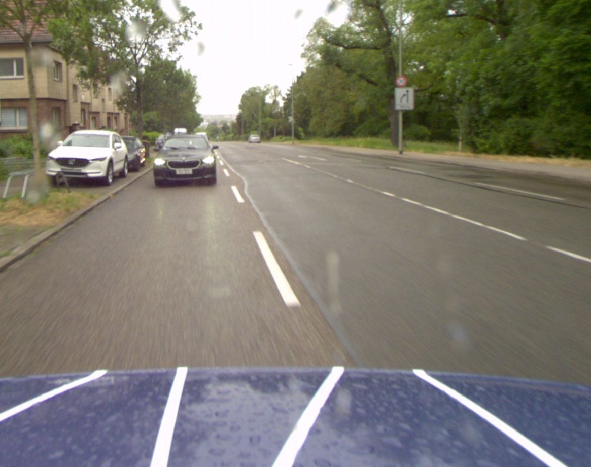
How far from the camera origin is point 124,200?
1120cm

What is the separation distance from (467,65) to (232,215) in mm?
21257

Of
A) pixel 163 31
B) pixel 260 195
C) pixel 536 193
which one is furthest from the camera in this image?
pixel 163 31

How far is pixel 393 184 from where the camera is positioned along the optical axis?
46.7ft

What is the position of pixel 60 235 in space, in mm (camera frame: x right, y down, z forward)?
(-3901, 114, 7191)

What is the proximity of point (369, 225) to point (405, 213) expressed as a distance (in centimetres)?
146

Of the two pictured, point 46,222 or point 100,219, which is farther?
point 100,219

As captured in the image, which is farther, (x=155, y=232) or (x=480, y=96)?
(x=480, y=96)

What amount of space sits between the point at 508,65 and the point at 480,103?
112 inches

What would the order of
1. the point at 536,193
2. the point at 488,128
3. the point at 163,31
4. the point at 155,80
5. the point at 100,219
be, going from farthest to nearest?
the point at 488,128
the point at 155,80
the point at 163,31
the point at 536,193
the point at 100,219

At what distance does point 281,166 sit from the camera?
67.6 feet

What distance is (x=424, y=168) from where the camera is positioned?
20.5 m

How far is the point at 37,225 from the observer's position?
749cm

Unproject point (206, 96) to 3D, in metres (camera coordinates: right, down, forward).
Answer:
(-10.16, -15.39, 50.62)

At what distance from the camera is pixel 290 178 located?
15942 millimetres

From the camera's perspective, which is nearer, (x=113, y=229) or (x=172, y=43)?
(x=113, y=229)

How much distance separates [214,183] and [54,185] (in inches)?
195

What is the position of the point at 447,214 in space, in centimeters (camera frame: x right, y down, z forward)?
(267, -43, 961)

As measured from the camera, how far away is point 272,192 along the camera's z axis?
1231cm

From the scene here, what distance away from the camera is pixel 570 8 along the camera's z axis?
17294 mm

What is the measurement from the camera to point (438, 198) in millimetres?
11713

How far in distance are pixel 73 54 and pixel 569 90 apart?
21794 mm

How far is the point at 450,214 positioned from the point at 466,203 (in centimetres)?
182
